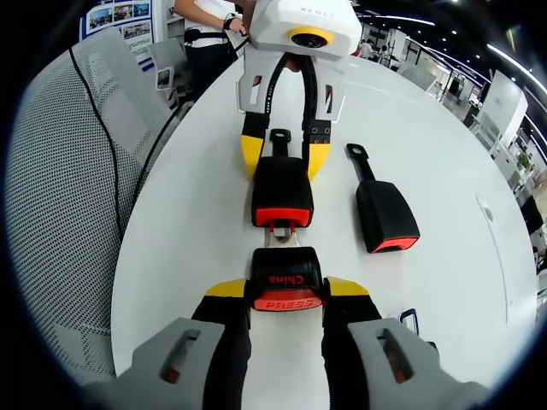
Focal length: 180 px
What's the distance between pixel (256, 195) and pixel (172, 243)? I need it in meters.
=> About 0.093 m.
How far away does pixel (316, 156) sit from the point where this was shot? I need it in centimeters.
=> About 17.0 cm.
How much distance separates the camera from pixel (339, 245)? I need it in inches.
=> About 6.1 in.
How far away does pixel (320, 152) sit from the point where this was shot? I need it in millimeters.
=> About 169 mm.
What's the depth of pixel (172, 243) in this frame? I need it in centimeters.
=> About 14.6 cm.
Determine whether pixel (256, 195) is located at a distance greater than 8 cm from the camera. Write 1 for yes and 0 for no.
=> 1
